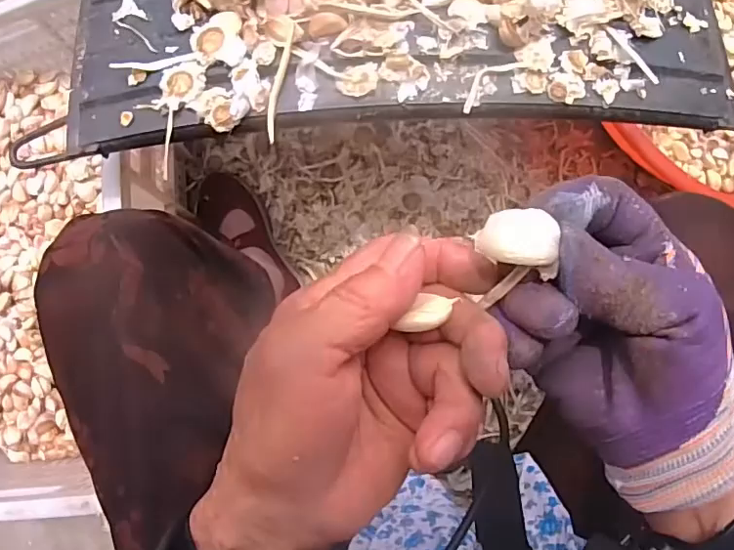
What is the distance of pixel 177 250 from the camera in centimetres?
36.8

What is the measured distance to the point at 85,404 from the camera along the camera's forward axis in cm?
32.7

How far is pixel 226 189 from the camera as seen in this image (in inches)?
31.11

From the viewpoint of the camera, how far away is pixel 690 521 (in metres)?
0.211

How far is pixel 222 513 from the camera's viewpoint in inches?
7.69

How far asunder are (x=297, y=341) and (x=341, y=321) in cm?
1.6

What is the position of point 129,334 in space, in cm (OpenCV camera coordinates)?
(-13.6, 3.0, 32.4)

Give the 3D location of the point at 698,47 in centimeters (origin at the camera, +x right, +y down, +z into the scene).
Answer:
(27.7, -20.8, 43.6)

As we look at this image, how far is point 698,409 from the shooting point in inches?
7.46

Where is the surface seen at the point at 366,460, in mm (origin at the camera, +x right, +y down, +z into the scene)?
(-1, 67, 212)

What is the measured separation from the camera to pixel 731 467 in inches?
7.59

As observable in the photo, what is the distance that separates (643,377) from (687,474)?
46mm

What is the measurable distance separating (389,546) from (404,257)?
211 mm

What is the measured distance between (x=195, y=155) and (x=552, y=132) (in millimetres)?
505

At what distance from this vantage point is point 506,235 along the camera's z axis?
0.196 m

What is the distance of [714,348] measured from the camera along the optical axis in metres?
0.185
